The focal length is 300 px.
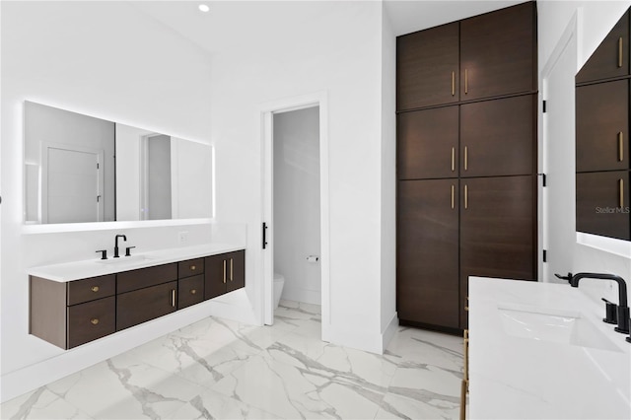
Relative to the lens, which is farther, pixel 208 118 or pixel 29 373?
pixel 208 118

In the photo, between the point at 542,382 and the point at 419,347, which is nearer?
the point at 542,382

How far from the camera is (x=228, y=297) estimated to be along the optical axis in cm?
332

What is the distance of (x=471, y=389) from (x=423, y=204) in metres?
2.34

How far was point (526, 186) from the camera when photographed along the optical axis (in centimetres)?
250

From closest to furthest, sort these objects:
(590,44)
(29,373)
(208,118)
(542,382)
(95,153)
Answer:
(542,382)
(590,44)
(29,373)
(95,153)
(208,118)

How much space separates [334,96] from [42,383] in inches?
119

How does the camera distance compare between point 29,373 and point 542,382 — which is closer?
point 542,382

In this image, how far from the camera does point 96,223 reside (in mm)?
2369

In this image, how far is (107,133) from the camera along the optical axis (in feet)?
8.07

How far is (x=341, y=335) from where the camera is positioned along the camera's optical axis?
104 inches

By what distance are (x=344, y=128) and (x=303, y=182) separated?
1.44 m

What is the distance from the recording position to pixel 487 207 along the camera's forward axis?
264 cm

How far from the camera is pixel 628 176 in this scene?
1.03 m

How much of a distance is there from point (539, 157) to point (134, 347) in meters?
3.74

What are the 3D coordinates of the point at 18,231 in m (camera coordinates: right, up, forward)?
(-1.91, -0.14, 1.95)

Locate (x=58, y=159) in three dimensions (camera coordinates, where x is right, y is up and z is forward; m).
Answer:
(-1.83, 0.36, 2.16)

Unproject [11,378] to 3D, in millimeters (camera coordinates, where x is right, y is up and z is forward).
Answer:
(-1909, -1055, 1905)

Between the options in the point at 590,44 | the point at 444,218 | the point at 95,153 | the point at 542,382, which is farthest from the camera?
the point at 444,218

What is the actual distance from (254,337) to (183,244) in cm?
118

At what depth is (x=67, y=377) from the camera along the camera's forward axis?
216 centimetres

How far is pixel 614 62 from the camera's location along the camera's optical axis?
1119mm

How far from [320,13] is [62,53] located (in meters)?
2.05
